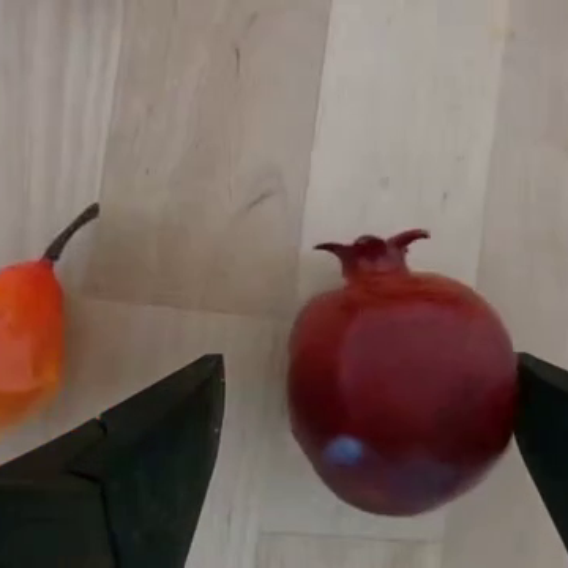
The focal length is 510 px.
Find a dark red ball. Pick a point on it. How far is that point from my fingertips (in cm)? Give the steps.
Where the fingertips would meet: at (361, 373), depth ≈ 10.9 cm
Dark red ball: at (401, 388), depth ≈ 9.1 cm
Forward = object depth − fingertip depth = 9.1 − 10.9 = -1.8 cm
Right of the fingertips ≈ 0.5 cm
Down from the fingertips ≈ 0.0 cm
Total distance = √(forward² + right² + down²) = √((-1.8)² + 0.5² + 0.0²) = 1.9 cm
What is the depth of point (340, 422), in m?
0.09
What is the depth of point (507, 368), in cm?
9.7
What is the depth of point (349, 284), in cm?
10.7
